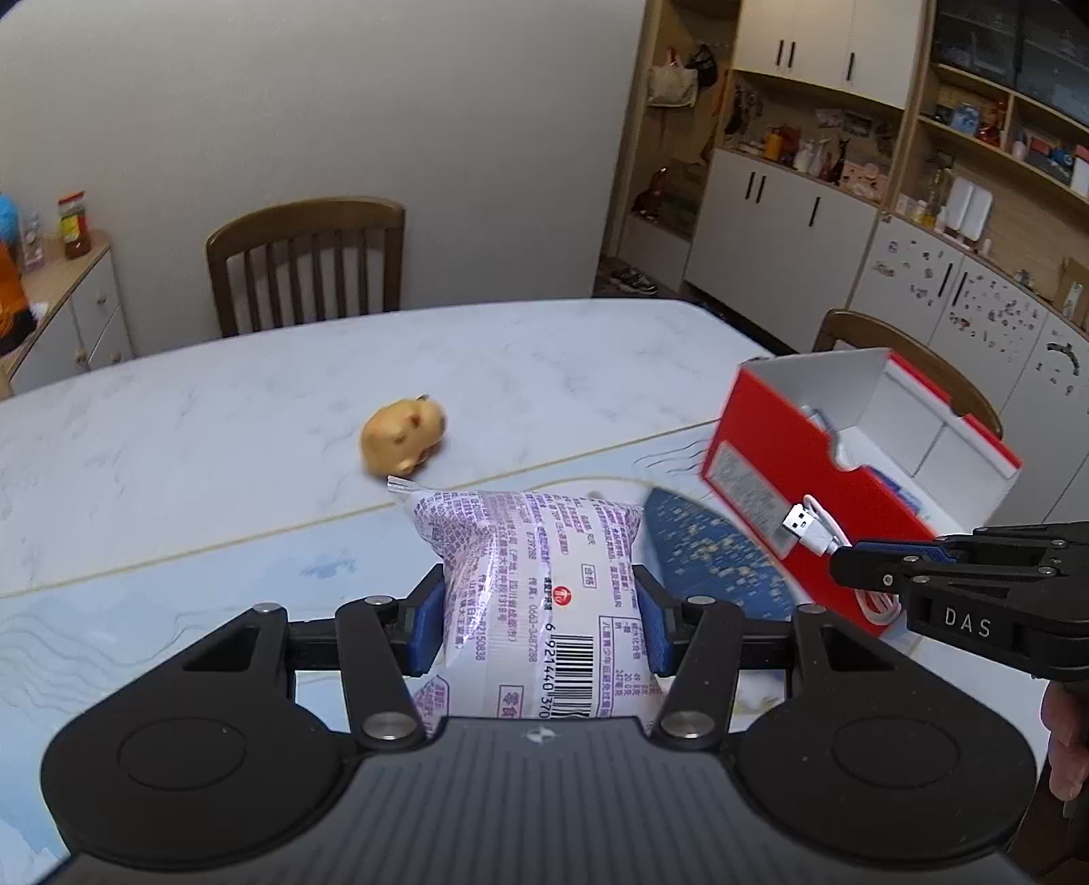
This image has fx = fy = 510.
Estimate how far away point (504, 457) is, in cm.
41.1
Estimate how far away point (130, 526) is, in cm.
28.7
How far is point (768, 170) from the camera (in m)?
2.01
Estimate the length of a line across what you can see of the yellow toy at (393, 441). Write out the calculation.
True span ≈ 7.2 cm
Edges: (366, 467), (436, 403)
Span in the image = sqrt((436 - 366)^2 + (467 - 403)^2) = 95 px
